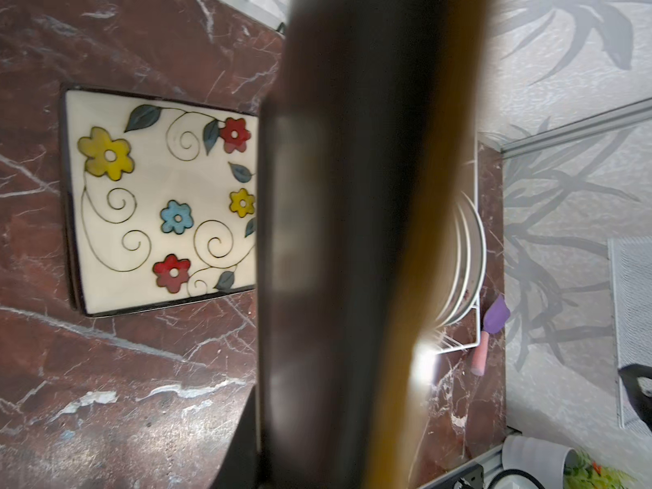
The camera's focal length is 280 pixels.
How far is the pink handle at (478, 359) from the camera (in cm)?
63.6
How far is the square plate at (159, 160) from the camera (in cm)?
28.7
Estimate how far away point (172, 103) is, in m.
0.314
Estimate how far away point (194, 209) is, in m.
0.327
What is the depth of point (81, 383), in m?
0.279
